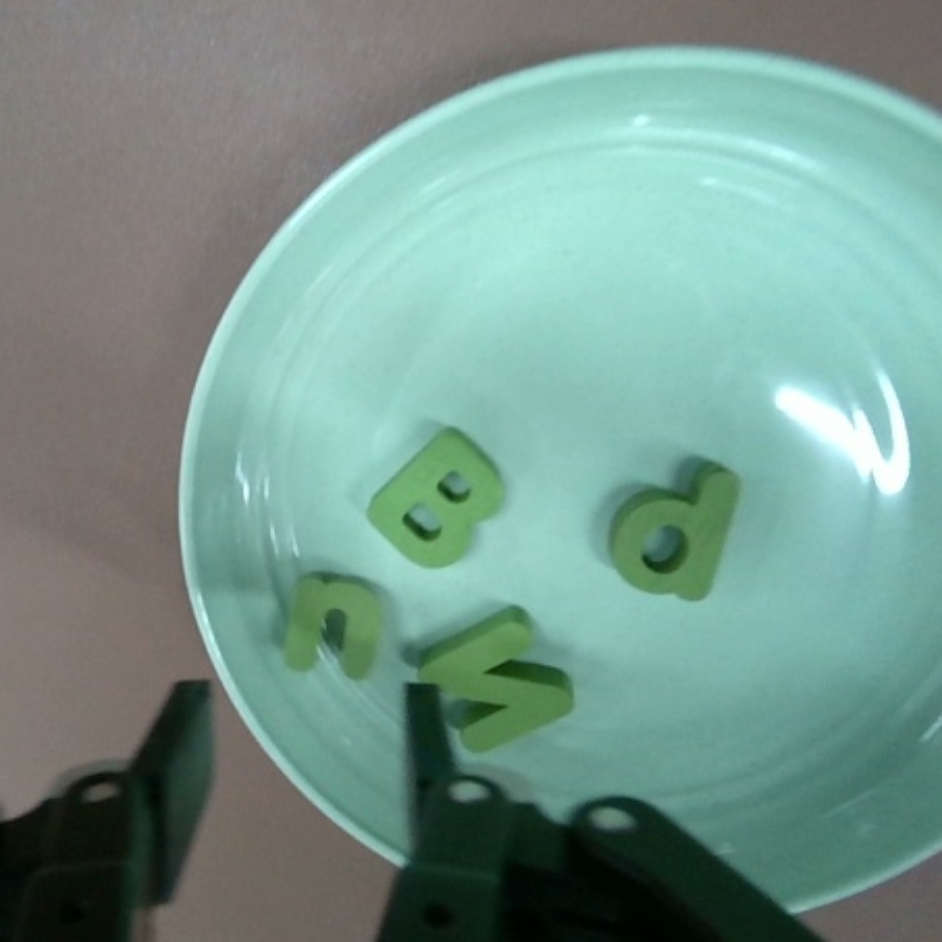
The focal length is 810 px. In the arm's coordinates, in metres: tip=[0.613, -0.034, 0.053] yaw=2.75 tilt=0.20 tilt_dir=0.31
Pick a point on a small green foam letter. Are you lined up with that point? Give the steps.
Small green foam letter: pixel (446, 489)
Going straight down, the gripper lands at: (341, 652)
Gap right in the picture ≈ 0.027 m
Gap up in the picture ≈ 0.045 m
Picture right, in the arm's axes = (cos(yaw), sin(yaw)) = (cos(2.75), sin(2.75)) = (-0.924, 0.382)
Picture up, in the arm's axes = (-sin(yaw), cos(yaw)) = (-0.382, -0.924)
Move = gap right * picture right + gap up * picture up = 0.027 * (-0.924, 0.382) + 0.045 * (-0.382, -0.924) = (-0.042, -0.031) m
Goal = tip + move = (0.613, -0.034) + (-0.042, -0.031) = (0.571, -0.065) m
Length of the move = sqrt((-0.042)^2 + (-0.031)^2) = 0.052 m
Lined up (within 0.02 m)? 0.052 >= 0.02, so no
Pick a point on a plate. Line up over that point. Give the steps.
Plate: pixel (622, 271)
Going straight down, the gripper lands at: (341, 652)
Gap right in the picture ≈ 0.067 m
Gap up in the picture ≈ 0.096 m
Picture right, in the arm's axes = (cos(yaw), sin(yaw)) = (cos(2.75), sin(2.75)) = (-0.924, 0.382)
Picture up, in the arm's axes = (-sin(yaw), cos(yaw)) = (-0.382, -0.924)
Move = gap right * picture right + gap up * picture up = 0.067 * (-0.924, 0.382) + 0.096 * (-0.382, -0.924) = (-0.099, -0.063) m
Goal = tip + move = (0.613, -0.034) + (-0.099, -0.063) = (0.514, -0.097) m
Length of the move = sqrt((-0.099)^2 + (-0.063)^2) = 0.117 m
Lined up before the move (within 0.02 m)? 0.117 >= 0.02, so no
